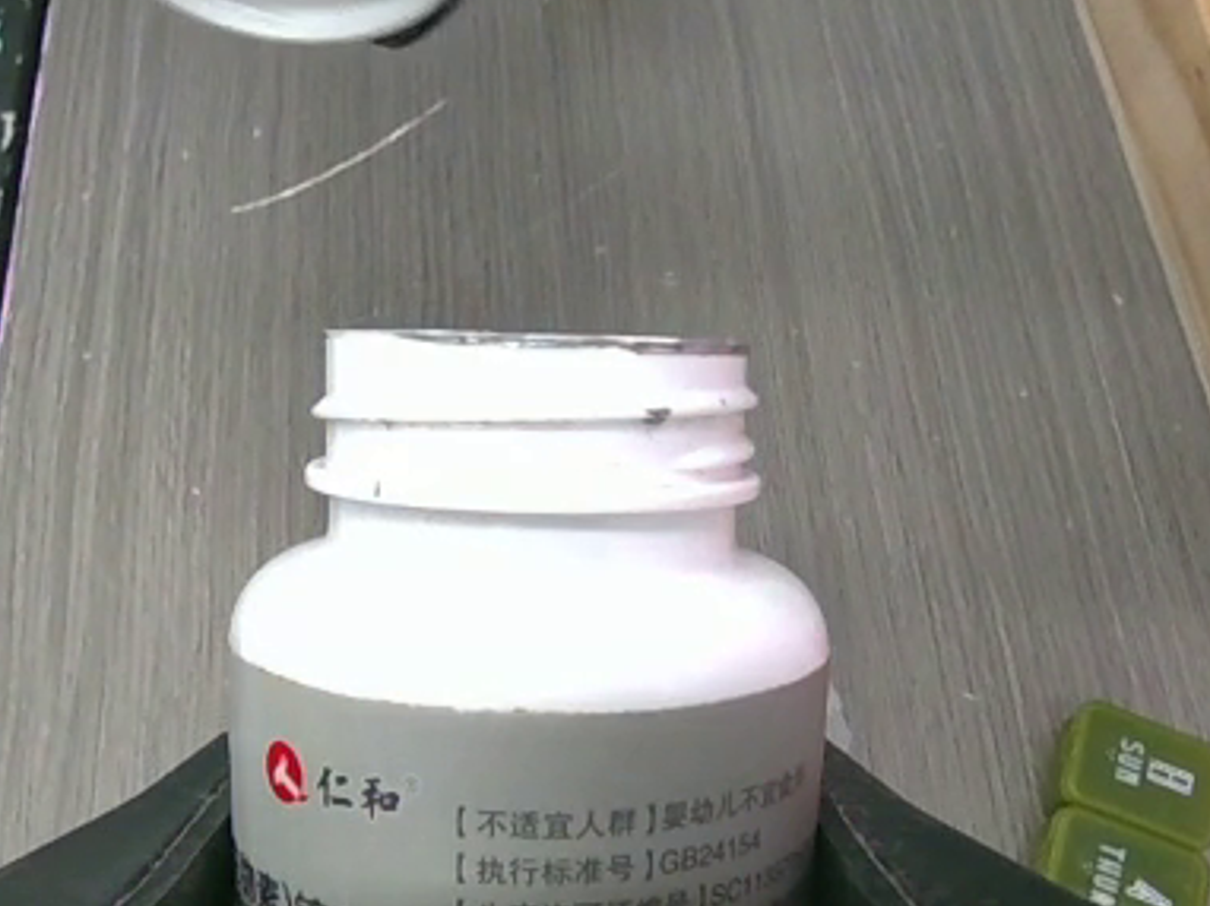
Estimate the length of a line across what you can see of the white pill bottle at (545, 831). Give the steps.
Actual size ≈ 4.6 cm
Edges: (239, 831), (812, 831)
Size in pixels = 812 - 239 = 573 px
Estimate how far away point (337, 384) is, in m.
0.095
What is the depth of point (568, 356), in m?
0.087
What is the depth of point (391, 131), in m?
0.392
